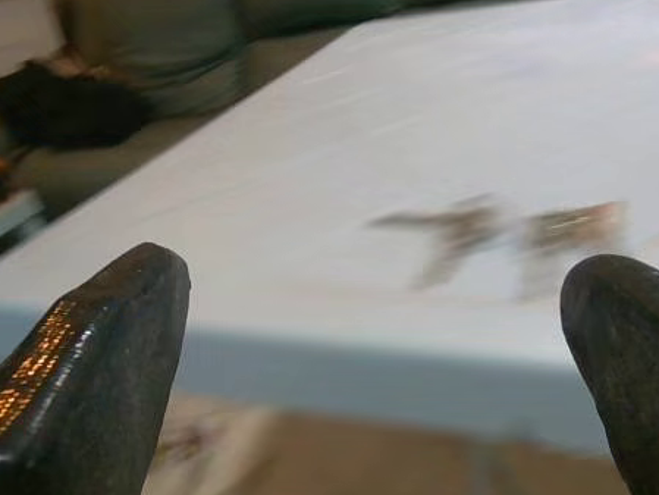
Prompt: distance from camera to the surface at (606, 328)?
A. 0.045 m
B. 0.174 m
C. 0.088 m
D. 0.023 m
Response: C. 0.088 m

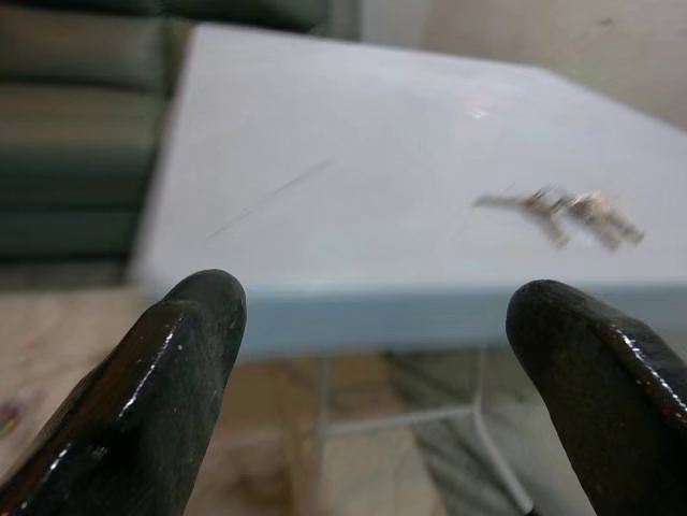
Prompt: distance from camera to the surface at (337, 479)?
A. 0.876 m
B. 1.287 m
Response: A. 0.876 m

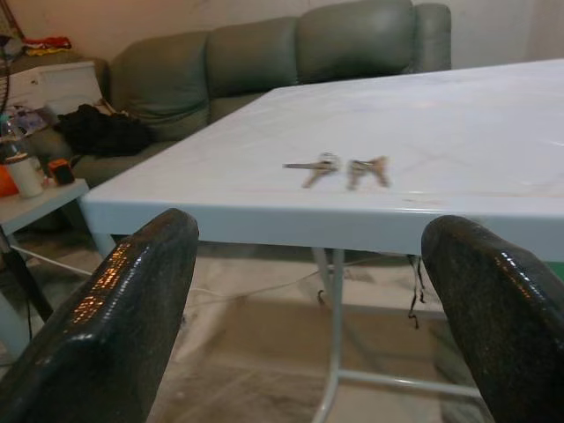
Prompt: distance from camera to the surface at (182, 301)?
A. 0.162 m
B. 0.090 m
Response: B. 0.090 m

